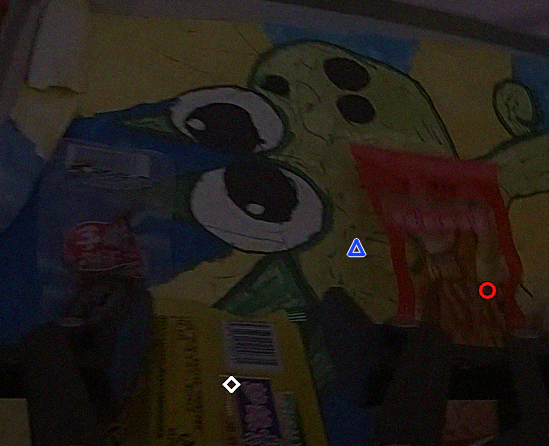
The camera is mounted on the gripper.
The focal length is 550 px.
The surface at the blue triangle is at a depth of 21.9 cm.
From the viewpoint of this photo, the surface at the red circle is 21.0 cm away.
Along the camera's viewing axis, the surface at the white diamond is 15.4 cm out.
